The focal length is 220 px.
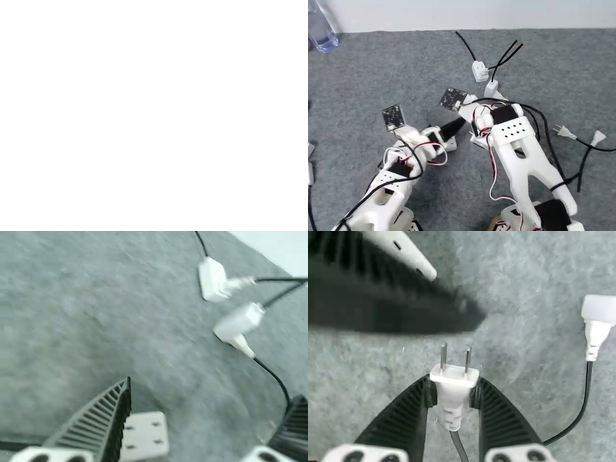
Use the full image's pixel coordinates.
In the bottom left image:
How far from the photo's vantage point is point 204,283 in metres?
0.27

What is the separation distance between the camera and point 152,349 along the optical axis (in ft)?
0.68

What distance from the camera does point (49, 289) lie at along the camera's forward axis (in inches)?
6.93

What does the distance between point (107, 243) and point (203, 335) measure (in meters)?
0.14

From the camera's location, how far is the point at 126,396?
0.365 feet

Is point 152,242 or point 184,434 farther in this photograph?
point 152,242

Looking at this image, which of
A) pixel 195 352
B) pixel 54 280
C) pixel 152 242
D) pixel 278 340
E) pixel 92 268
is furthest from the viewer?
pixel 278 340

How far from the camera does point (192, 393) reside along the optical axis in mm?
212

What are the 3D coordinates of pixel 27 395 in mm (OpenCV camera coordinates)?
(-82, 32, 142)

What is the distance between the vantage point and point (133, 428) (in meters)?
0.15

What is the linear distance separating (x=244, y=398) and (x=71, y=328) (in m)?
0.20

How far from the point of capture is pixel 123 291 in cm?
21.6

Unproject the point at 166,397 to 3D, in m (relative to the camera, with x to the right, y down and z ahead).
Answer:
(0.012, 0.045, 0.195)

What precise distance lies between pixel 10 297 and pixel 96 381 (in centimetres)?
8.7

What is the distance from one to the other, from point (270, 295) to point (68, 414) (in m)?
0.37

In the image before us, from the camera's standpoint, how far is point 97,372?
6.71 inches
